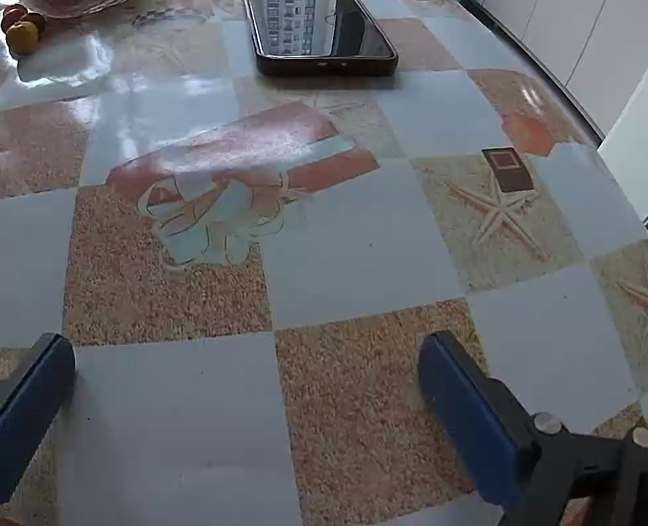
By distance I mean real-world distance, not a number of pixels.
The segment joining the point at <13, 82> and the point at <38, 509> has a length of 214 millimeters.
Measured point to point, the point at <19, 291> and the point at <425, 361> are 132 millimeters apart.
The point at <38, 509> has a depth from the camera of 78 millimeters.
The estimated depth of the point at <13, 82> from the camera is 162 millimeters.
